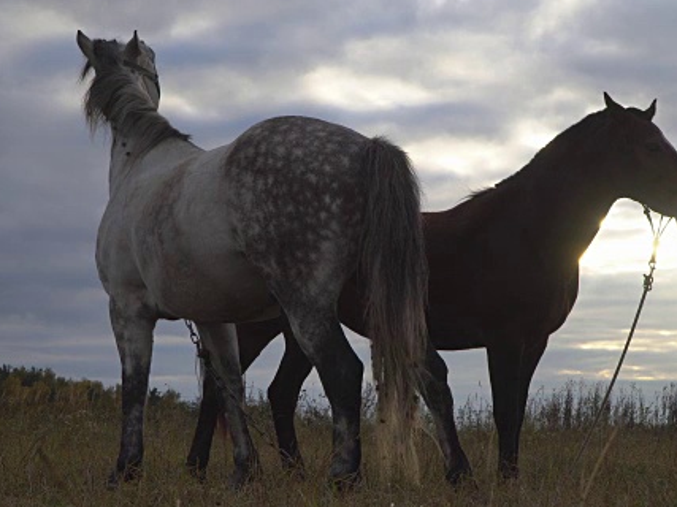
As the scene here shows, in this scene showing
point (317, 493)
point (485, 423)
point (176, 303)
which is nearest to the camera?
point (317, 493)

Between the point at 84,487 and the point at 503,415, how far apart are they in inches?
96.5

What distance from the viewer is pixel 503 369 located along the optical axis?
20.3 ft

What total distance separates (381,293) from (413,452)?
0.89 m

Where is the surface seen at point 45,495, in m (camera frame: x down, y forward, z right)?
(1.40, 5.94, -1.70)

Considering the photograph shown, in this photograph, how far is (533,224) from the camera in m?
6.56

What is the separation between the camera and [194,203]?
5637 millimetres

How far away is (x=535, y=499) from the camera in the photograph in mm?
5176

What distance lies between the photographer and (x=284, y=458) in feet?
22.3

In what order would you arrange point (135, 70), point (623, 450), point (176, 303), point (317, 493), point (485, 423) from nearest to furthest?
1. point (317, 493)
2. point (176, 303)
3. point (135, 70)
4. point (623, 450)
5. point (485, 423)

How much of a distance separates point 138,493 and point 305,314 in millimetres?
1256

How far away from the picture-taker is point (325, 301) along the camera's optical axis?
17.2ft

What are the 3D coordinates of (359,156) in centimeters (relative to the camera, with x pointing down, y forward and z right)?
(-52, 541, 11)

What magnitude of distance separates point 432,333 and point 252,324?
1.41m

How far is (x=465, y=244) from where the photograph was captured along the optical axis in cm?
669

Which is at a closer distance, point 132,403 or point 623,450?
point 132,403

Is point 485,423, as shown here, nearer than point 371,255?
No

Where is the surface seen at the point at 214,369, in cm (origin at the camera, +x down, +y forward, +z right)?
(75, 656, -79)

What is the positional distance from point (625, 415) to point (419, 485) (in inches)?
345

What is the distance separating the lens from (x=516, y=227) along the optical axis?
6.58 meters

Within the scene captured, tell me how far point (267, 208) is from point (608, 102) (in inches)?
103

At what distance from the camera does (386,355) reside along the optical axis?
17.6 feet
